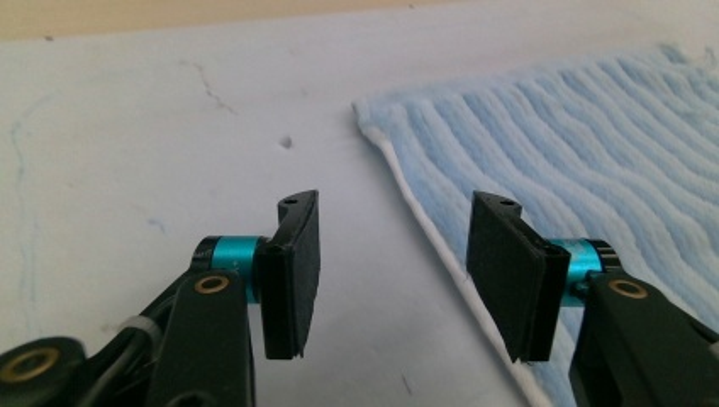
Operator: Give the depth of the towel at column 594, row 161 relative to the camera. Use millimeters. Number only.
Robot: 183
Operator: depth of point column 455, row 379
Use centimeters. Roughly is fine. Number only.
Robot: 11
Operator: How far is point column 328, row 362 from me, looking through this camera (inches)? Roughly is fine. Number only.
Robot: 4
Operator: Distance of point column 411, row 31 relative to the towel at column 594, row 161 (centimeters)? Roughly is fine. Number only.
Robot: 13
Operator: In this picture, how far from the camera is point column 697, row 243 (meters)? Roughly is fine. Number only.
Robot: 0.16
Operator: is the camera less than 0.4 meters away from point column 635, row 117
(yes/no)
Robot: Yes
